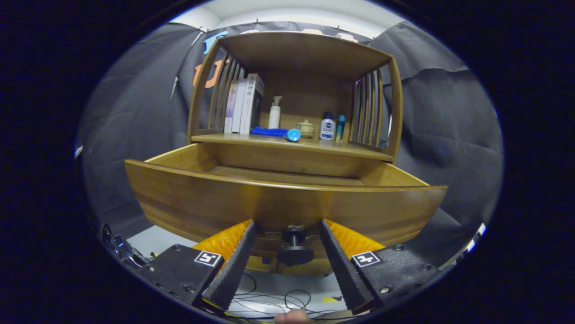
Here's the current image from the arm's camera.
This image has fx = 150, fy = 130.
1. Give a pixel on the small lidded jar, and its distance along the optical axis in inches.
(306, 127), 21 inches
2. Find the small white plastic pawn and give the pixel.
I can't spot any small white plastic pawn.
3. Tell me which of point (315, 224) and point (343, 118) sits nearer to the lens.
point (315, 224)
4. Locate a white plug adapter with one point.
I can't see the white plug adapter here.
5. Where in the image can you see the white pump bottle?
(274, 114)
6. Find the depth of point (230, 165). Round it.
around 17 inches
